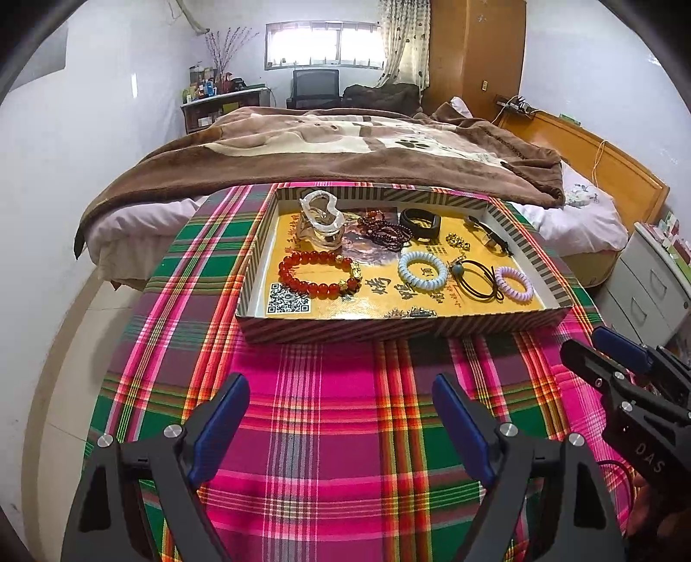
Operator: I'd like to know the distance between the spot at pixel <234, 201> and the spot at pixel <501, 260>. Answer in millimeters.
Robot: 407 millimetres
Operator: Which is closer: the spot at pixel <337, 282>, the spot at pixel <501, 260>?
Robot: the spot at pixel <337, 282>
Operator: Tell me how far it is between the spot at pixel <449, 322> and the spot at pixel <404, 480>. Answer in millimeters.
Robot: 120 millimetres
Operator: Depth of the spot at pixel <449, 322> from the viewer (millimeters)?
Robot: 195 millimetres
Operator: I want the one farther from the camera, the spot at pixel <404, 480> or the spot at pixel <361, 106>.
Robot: the spot at pixel <361, 106>
